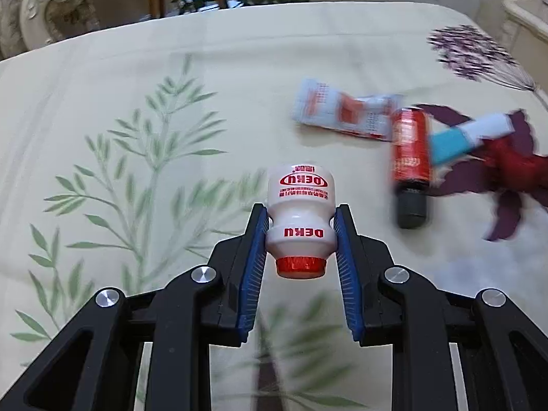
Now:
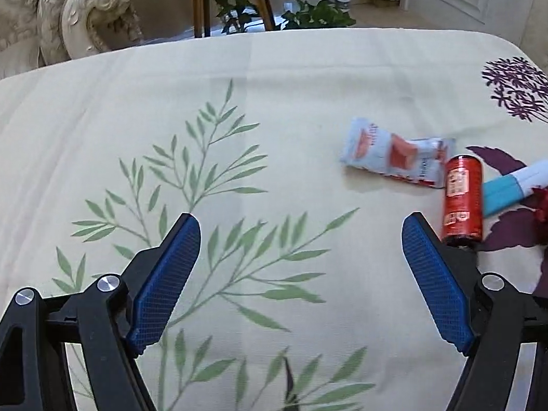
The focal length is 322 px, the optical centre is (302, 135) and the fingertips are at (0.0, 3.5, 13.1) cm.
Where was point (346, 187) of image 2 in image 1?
[300, 143]
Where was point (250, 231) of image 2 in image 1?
[211, 189]
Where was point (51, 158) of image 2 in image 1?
[20, 142]
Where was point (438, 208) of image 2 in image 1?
[386, 157]
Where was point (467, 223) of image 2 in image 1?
[416, 168]
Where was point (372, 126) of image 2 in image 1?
[321, 85]
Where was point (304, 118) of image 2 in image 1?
[259, 84]
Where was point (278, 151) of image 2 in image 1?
[234, 115]
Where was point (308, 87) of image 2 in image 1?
[263, 57]
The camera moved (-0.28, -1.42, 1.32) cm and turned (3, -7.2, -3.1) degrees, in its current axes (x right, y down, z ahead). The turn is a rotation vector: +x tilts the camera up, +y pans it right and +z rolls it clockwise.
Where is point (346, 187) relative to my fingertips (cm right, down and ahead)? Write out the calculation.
Same point in image 1: (300, 143)
Lens distortion: small
With the camera's turn undone = (300, 143) rotated by (-3, 7.2, 3.1) degrees = (340, 161)
Disparity in y = 161 - 187 = -26 px
Pixels from centre = 161 - 135 = 26 px
Depth = (focal length * move down - pixels from centre * move ahead) / disparity = (322 * (-1.42) - 26 * 1.32) / (-26) = (-457.24 - 34.32) / (-26) = -491.56 / (-26) = 18.9 cm
Right of the camera = (x - centre x) * depth / focal length = (346 - 302) * 18.9 / 322 = 2.6 cm
Down from the camera = (y - centre y) * depth / focal length = (187 - 135) * 18.9 / 322 = 3.1 cm
From the fingertips = (right, down, depth) - fingertips = (2.6, 3.1, 18.9) - (0.0, 3.5, 13.1) = (2.6, -0.4, 5.8) cm
Would the fingertips close on that exact spot? no
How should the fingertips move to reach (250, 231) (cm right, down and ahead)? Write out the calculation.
Same point in image 1: (211, 189)
Lens distortion: too large to triangulate
Estimated depth ≈ 16.7 cm
Right of the camera ≈ -2.8 cm
Down from the camera ≈ 5.2 cm
From the fingertips = (right, down, depth) - fingertips = (-2.8, 5.2, 16.7) - (0.0, 3.5, 13.1) = (-2.8, 1.7, 3.6) cm
Would the fingertips close on that exact spot? no
